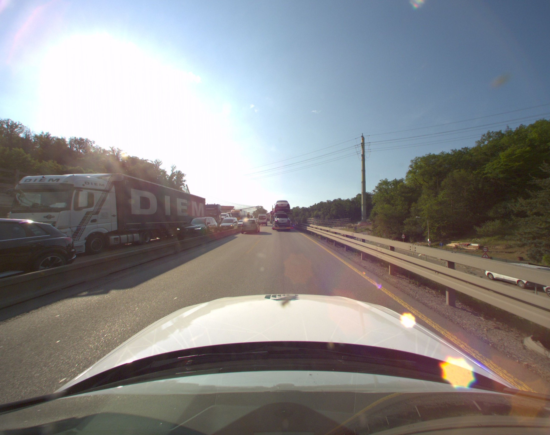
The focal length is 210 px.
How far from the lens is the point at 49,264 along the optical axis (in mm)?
5200

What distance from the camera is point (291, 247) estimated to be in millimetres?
10596

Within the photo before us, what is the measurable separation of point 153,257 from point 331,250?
7334 mm

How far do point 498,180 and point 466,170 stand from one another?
6.83 meters

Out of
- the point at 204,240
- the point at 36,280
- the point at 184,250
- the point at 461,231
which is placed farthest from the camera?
the point at 461,231

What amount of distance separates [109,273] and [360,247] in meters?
7.77

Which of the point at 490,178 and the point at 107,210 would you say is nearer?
the point at 107,210

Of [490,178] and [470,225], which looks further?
[490,178]

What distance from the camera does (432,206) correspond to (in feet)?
162

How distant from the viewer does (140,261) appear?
7.12 metres

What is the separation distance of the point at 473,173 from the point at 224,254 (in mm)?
63020

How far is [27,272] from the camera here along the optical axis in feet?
13.2

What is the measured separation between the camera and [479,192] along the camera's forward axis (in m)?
46.1

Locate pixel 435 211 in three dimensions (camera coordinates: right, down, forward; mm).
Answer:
(36432, -1232, 47985)

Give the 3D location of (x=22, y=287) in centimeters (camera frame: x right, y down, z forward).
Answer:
(-489, 133, 393)

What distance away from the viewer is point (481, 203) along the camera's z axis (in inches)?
1820

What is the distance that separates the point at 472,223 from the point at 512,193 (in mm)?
13321

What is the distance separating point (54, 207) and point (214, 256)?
6804mm

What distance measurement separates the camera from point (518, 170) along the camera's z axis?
48.7 metres

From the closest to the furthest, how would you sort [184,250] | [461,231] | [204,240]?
[184,250] < [204,240] < [461,231]

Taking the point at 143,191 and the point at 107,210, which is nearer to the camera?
the point at 107,210

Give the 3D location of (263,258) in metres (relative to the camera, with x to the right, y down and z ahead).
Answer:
(-0.56, 1.56, 7.76)

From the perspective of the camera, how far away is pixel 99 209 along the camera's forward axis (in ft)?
32.1
